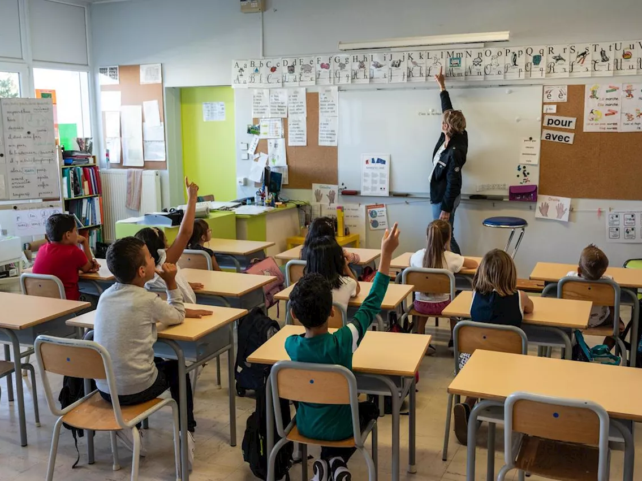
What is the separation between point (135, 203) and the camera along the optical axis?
8543 mm

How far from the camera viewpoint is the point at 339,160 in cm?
728

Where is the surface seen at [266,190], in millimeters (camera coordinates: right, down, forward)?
(-591, -549, 7165)

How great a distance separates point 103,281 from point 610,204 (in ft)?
15.0

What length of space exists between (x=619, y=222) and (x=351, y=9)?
3461 millimetres

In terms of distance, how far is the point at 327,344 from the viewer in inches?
96.2

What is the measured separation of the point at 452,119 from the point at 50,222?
3.79 metres

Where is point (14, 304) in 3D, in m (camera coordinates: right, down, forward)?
(-1.66, 0.35, 3.58)

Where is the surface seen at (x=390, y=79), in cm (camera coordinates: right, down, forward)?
(72, -168, 684)

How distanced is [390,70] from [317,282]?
190 inches

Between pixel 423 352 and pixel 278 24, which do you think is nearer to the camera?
pixel 423 352

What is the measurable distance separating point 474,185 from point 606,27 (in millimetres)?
1859

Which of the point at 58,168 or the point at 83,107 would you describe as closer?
the point at 58,168

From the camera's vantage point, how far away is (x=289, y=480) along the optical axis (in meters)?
3.05

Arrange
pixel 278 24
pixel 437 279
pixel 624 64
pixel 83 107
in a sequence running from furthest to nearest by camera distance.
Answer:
pixel 83 107 → pixel 278 24 → pixel 624 64 → pixel 437 279

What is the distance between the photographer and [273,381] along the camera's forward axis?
8.03ft

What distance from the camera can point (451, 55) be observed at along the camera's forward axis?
651 cm

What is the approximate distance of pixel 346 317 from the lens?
327cm

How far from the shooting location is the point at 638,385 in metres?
2.33

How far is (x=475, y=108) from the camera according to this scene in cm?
649

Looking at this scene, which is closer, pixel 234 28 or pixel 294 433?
pixel 294 433

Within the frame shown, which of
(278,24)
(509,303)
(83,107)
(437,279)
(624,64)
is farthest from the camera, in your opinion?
(83,107)

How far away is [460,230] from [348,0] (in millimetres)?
2702
